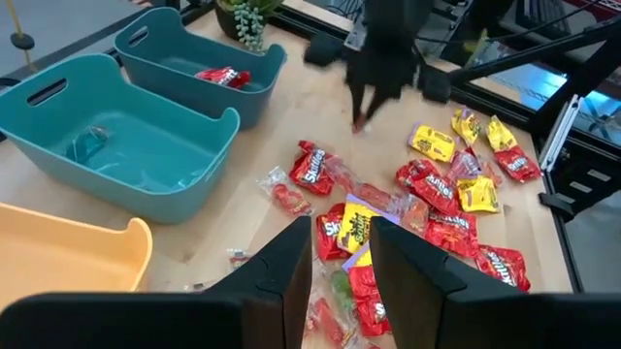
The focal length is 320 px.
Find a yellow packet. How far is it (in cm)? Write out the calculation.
Location: (428, 141)
Opposite edges: (411, 134), (453, 153)
Size in pixels = √((453 - 411)² + (153 - 134)²) = 46 px
Physical size ≈ 7.7 cm
Distance from the camera = focal length × physical size / size in pixels = 320 × 7.7 / 46 = 53.6 cm
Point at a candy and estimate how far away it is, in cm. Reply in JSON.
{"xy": [499, 261], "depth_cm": 40.8}
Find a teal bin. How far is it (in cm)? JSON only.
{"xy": [149, 146], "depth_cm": 38.9}
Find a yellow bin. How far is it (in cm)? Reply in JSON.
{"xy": [63, 255], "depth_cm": 28.6}
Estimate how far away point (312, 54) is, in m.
0.387
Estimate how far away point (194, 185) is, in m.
0.289
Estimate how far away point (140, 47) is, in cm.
43.4
